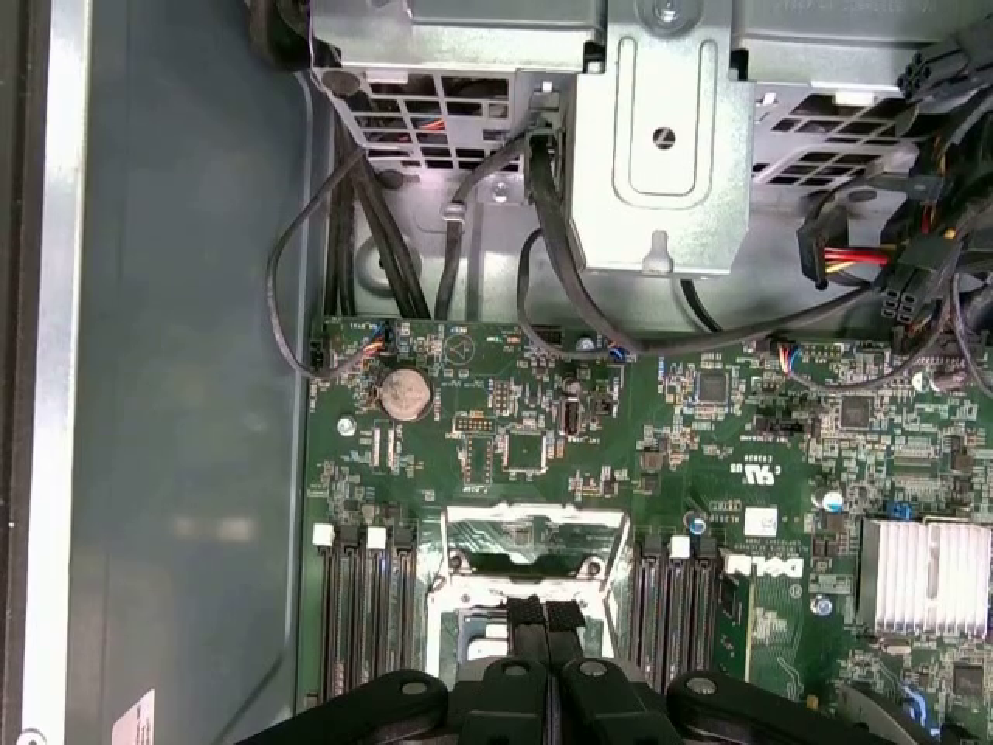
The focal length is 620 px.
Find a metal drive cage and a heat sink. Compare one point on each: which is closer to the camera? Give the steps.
Metal drive cage: at (667, 140), depth ≈ 16.5 cm
Heat sink: at (923, 576), depth ≈ 23.6 cm
Compare the depths: 16.5 < 23.6
Closer: metal drive cage
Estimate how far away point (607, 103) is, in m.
0.164
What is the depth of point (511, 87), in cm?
17.6
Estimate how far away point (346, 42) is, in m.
0.166
